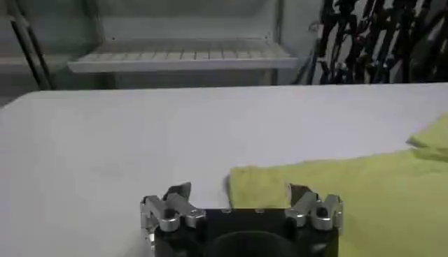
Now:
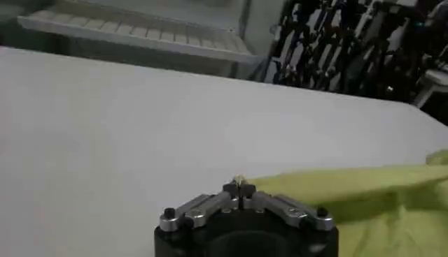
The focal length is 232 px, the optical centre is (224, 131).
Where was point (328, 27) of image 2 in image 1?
[380, 11]
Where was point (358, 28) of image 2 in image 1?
[418, 4]
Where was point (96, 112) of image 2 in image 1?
[129, 148]
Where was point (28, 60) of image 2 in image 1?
[67, 101]
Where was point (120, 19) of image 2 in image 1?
[155, 47]
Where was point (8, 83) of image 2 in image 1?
[45, 127]
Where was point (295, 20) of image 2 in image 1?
[337, 12]
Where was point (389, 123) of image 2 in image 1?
out of view
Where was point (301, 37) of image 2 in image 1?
[347, 29]
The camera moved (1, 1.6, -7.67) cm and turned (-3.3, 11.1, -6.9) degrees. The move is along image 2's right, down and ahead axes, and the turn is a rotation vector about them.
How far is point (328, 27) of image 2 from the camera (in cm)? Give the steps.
Same point in image 1: (380, 11)
Lens distortion: small
Corrected for the turn = (380, 11) rotated by (3.3, -11.1, 6.9) degrees = (337, 23)
Shift in x = 337 - 328 = 9 px, too small to triangulate
Estimated depth ~ 116.5 cm
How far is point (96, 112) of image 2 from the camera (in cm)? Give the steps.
Same point in image 1: (129, 148)
Lens distortion: small
Corrected for the turn = (129, 148) rotated by (3.3, -11.1, 6.9) degrees = (71, 120)
Shift in x = 71 - 96 = -25 px
Pixels from centre = 71 - 224 = -153 px
Depth = (focal length * move right - pixels from centre * move ahead) / shift = (232 * 1 - (-153) * (-7.67)) / (-25) = (232 - 1173.51) / (-25) = -941.51 / (-25) = 37.7 cm
